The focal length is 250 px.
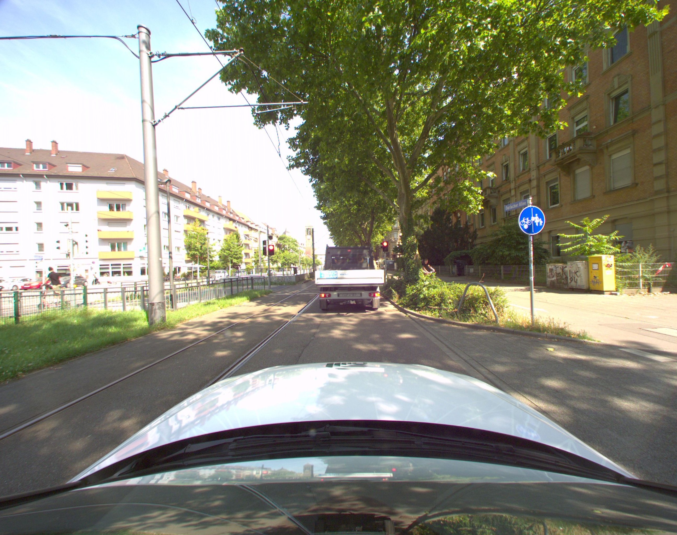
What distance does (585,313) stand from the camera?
256 inches

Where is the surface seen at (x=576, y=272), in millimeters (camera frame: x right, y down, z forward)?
(8783, 254, 9550)

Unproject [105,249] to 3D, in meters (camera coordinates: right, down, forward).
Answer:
(-34.55, -2.32, 36.75)

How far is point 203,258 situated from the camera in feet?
127

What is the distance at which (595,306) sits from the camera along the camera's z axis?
284 inches

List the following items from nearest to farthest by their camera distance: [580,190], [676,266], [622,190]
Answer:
[676,266], [622,190], [580,190]

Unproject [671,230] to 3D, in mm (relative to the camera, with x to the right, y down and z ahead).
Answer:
(15251, -1628, 11765)

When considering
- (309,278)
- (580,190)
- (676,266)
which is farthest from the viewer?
(309,278)

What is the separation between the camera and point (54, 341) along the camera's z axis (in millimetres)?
5355

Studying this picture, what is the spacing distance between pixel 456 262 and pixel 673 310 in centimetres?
1806

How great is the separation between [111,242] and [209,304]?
3998 cm

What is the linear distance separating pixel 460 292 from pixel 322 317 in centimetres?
399

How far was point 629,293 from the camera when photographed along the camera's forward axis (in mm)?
8630

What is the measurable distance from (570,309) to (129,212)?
4890cm

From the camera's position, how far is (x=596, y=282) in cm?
893

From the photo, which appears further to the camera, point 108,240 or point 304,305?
point 108,240

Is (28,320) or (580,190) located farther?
(580,190)

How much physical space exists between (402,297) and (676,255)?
13610 mm

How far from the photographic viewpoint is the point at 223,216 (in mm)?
64785

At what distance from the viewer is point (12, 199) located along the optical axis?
3477cm

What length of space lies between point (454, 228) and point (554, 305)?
67.4 ft

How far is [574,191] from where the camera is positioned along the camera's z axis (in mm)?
16805

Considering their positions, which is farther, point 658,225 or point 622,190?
point 622,190
